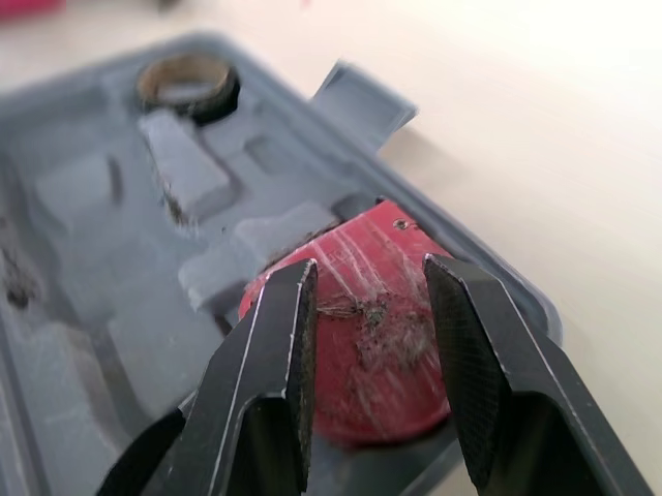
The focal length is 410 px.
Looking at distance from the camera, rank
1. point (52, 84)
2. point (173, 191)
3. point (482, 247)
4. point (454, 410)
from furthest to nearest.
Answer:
point (52, 84) > point (173, 191) > point (482, 247) > point (454, 410)

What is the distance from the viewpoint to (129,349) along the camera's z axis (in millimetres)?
106

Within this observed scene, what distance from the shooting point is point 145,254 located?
12.6 centimetres

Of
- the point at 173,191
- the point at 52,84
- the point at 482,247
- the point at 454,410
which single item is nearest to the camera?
the point at 454,410

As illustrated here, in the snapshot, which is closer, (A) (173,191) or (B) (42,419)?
(B) (42,419)

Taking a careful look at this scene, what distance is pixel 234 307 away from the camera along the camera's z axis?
4.48 inches

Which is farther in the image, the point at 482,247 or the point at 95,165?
the point at 95,165

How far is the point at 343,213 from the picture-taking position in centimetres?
13.0

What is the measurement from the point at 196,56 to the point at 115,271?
101mm

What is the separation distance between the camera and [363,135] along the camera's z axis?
5.66 inches

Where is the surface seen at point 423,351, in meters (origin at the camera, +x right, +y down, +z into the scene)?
(0.021, 0.024, 0.093)

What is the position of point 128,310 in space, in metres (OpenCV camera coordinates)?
(-0.057, 0.018, 0.114)

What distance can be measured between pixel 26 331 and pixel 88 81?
0.376 feet

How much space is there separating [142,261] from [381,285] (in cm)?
7.4

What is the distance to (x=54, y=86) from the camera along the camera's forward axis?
0.164 metres

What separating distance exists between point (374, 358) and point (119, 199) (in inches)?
4.12

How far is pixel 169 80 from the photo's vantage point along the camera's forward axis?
0.166 meters

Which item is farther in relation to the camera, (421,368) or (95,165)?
(95,165)

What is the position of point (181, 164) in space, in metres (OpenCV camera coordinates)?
(-0.051, -0.028, 0.137)

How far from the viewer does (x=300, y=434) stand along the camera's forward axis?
2.41 inches

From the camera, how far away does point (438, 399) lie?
86mm

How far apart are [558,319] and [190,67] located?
0.538ft

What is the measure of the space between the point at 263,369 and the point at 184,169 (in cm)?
9.6
